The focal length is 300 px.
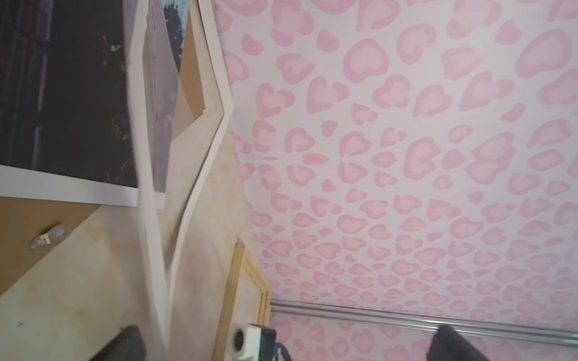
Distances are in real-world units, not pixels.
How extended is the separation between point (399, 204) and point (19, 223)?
0.67 metres

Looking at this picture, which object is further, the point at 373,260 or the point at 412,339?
the point at 412,339

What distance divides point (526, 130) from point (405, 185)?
0.750ft

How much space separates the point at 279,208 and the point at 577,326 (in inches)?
37.68

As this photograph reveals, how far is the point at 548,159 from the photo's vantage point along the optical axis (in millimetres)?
584

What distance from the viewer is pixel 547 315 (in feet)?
2.99

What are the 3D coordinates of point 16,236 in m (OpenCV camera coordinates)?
(-0.167, 0.032, 0.184)

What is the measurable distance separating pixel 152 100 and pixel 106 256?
0.493 ft

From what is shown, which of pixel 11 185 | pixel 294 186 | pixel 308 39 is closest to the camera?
pixel 11 185

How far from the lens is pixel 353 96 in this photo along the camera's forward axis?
21.10 inches

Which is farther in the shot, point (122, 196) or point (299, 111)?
point (299, 111)

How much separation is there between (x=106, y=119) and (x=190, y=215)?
0.630 ft

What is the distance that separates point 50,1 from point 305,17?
1.127ft

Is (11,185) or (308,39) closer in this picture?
(11,185)

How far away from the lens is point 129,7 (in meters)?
0.27

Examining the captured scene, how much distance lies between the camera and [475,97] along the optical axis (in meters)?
0.52

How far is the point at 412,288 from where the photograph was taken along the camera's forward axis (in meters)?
0.91

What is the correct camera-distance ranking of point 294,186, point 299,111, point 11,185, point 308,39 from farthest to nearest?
point 294,186 → point 299,111 → point 308,39 → point 11,185

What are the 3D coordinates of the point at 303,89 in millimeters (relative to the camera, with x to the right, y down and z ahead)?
(26, -153, 537)

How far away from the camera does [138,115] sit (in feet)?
0.96

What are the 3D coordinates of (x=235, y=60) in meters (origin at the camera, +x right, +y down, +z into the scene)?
(-0.092, -0.194, 0.514)

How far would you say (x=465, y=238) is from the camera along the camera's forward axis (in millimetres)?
753

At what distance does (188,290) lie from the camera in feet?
1.39
